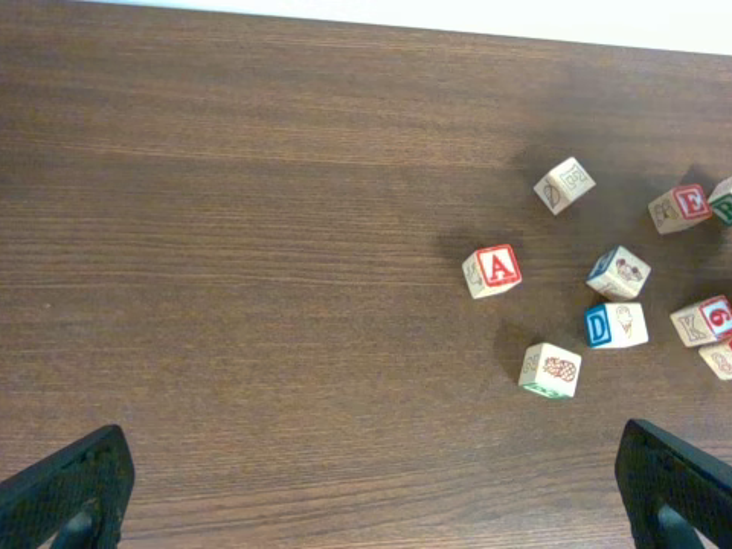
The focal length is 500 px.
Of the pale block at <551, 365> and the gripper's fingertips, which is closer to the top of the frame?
the pale block at <551, 365>

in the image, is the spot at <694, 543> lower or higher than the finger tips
lower

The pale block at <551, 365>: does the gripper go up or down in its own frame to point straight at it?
down

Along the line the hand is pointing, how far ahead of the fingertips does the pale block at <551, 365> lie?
21.8 centimetres

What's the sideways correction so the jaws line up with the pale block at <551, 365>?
12.4 centimetres to the right

